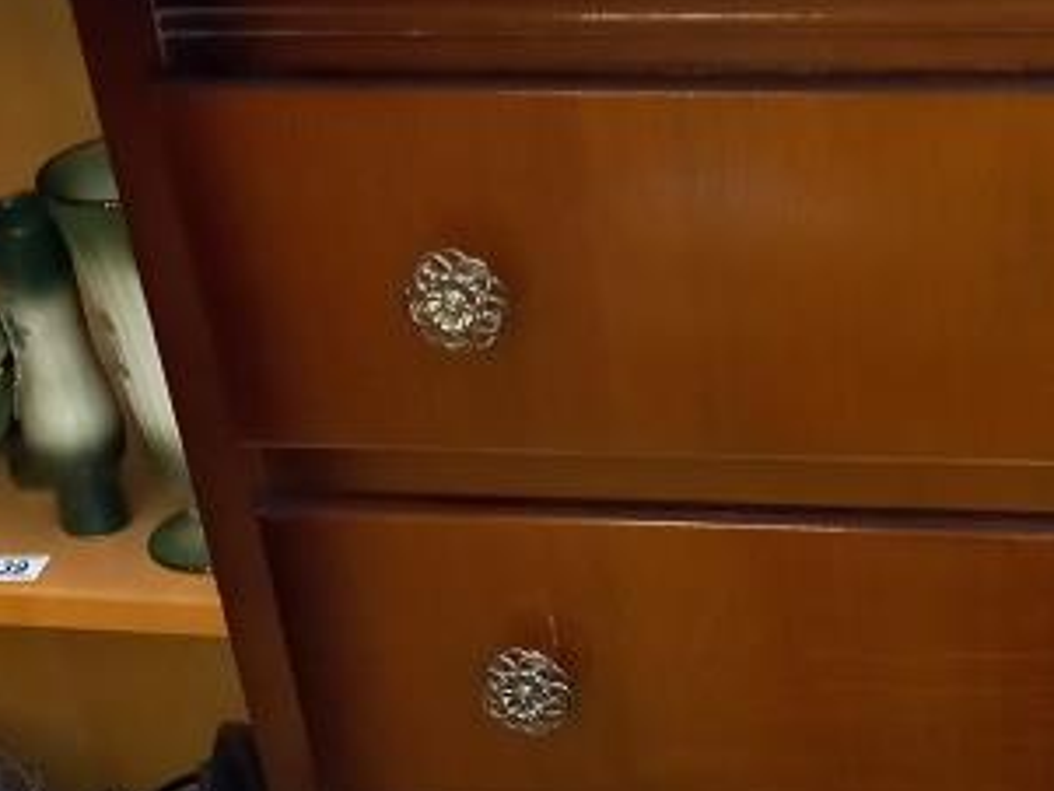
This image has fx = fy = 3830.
How long is the green glass vase @ (124, 330) from one end to the other in m?
Answer: 0.22 m
Which has the larger distance to the camera, the chest of drawers @ (985, 596) or the green glass vase @ (124, 330)?
Answer: The green glass vase
Please estimate how far the green glass vase @ (124, 330) lies from the chest of drawers @ (985, 596). Measure in m.
Answer: 0.56 m
